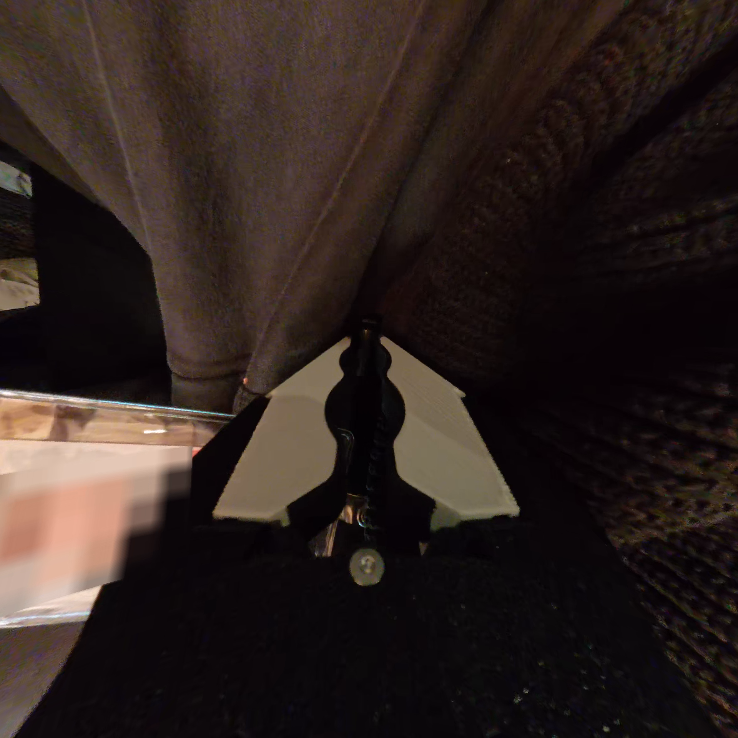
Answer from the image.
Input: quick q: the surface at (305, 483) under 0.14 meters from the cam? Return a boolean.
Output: True
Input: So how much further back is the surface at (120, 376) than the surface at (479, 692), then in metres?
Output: Roughly 0.16 meters
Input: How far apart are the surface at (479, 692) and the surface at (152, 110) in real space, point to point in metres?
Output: Roughly 0.14 meters
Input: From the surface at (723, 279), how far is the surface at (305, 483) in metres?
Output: Roughly 0.09 meters
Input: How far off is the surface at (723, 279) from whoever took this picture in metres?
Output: Roughly 0.06 meters
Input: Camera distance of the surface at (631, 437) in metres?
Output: Roughly 0.06 meters
